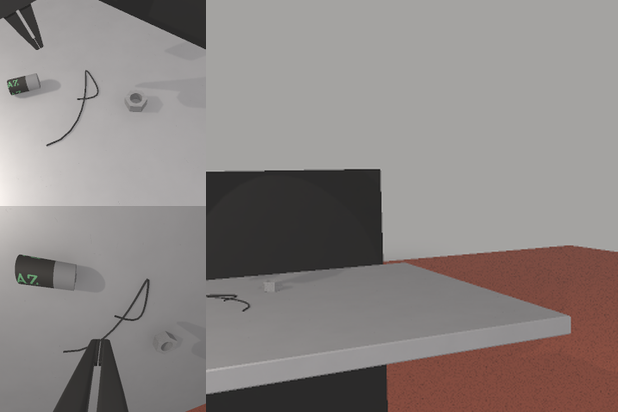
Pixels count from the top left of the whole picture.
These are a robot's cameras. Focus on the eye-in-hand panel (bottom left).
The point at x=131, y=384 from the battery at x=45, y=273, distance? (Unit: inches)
12.7 inches
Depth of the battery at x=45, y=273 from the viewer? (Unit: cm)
17.2 centimetres
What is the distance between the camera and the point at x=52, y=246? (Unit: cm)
18.9 centimetres
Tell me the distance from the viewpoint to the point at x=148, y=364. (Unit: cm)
32.7 centimetres
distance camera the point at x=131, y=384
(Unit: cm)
35.9 centimetres
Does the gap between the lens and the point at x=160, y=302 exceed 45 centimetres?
No
